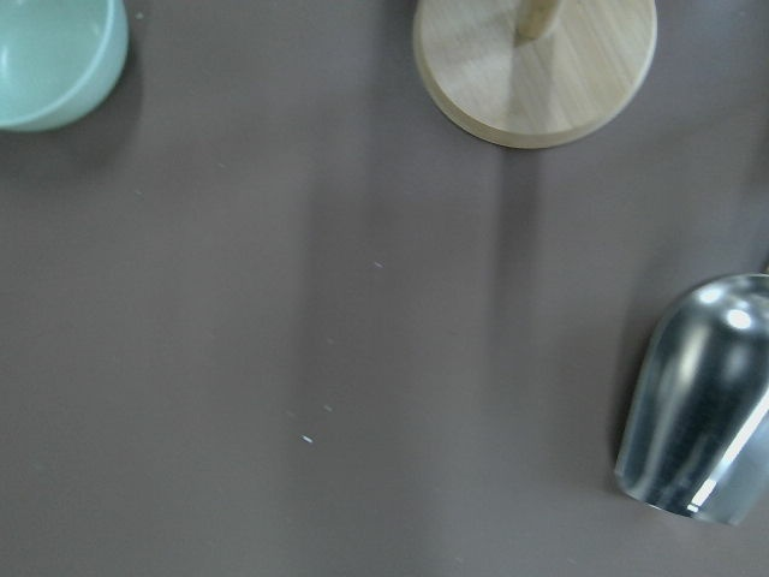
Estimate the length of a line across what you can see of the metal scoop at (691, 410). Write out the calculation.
Real size ≈ 13.0 cm
Opposite edges: (691, 289), (691, 517)
Size in the image = 517 - 289 = 228 px
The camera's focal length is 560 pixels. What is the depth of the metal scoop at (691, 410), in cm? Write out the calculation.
Depth = focal length × real size / size in the image = 560 × 13.0 / 228 = 31.9 cm
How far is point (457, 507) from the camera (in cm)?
34.0
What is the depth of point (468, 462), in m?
0.341
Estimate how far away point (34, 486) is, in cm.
36.3
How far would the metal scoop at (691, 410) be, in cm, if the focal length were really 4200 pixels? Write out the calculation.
Depth = focal length × real size / size in the image = 4200 × 13.0 / 228 = 239.5 cm
